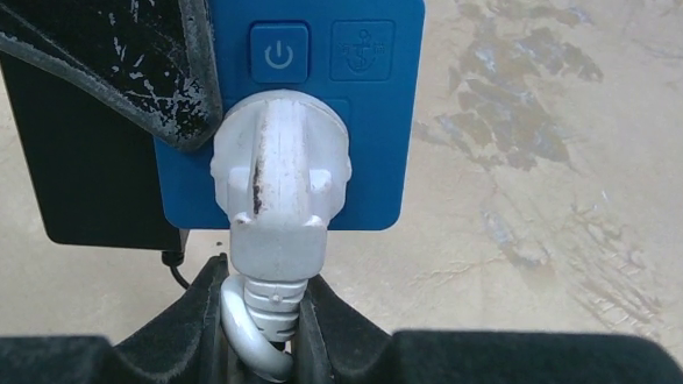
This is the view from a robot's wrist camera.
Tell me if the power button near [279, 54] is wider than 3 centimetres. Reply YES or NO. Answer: NO.
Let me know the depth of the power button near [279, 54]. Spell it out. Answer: Ten centimetres.
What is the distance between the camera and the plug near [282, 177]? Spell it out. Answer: Ten centimetres.
